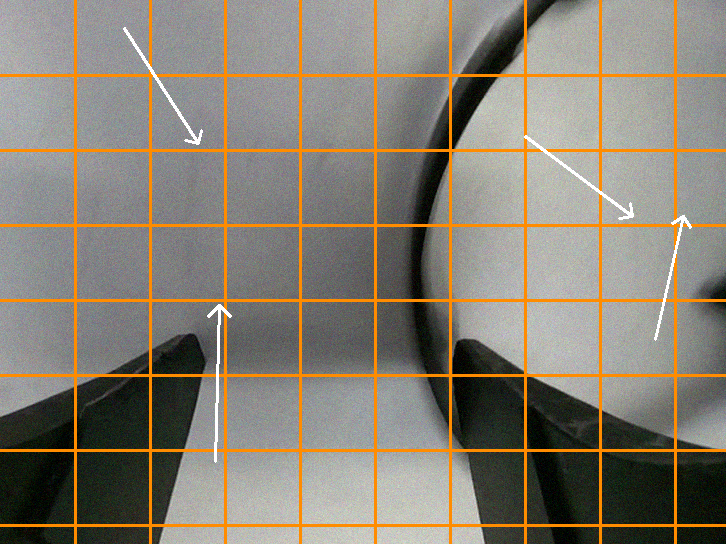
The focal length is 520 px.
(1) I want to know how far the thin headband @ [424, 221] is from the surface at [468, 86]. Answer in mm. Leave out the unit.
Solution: 35
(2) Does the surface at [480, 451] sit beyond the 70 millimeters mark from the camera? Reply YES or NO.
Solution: YES
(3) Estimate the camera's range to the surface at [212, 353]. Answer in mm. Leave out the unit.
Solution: 150
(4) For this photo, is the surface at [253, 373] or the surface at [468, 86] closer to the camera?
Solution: surface at [468, 86]
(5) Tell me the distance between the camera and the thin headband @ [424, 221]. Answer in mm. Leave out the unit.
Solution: 140
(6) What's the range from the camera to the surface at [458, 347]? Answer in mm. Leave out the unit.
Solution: 142
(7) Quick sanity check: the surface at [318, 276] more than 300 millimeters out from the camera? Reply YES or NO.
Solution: NO
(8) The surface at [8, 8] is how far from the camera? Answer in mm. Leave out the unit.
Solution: 116
